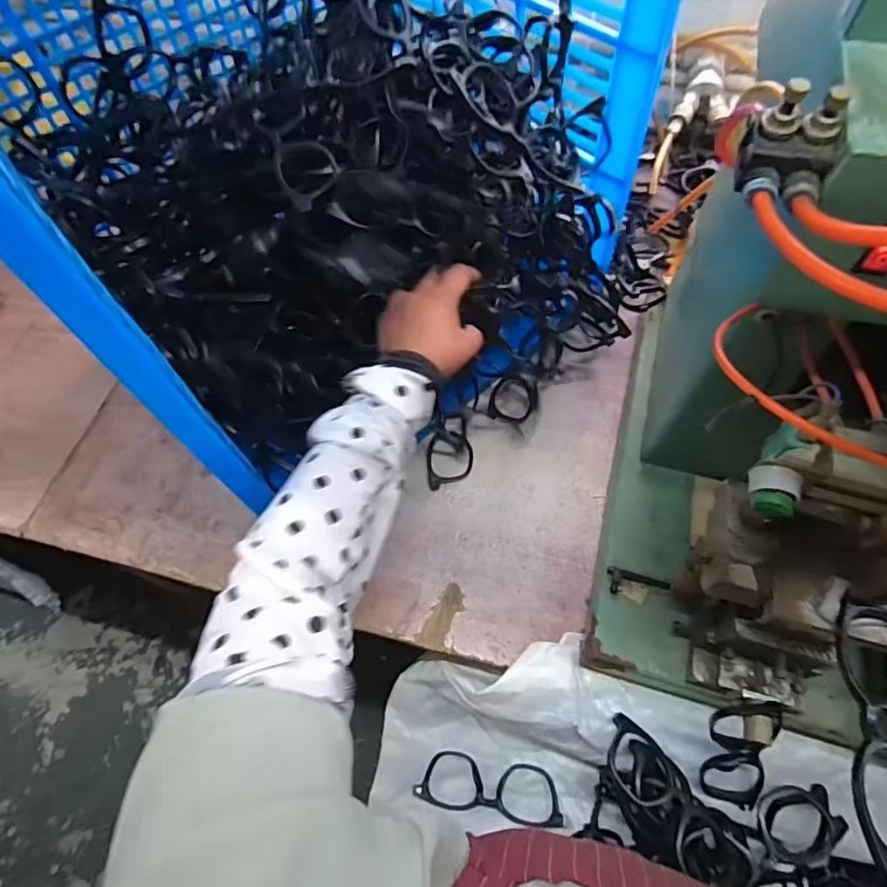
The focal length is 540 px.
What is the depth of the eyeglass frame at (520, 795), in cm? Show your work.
Edge pixels: (413, 788), (563, 814)
Actual size ≈ 14.3 cm
Size in the image = √((563 − 413)² + (814 − 788)²) = 152 px
Depth = focal length × actual size / size in the image = 540 × 14.3 / 152 = 50.8 cm
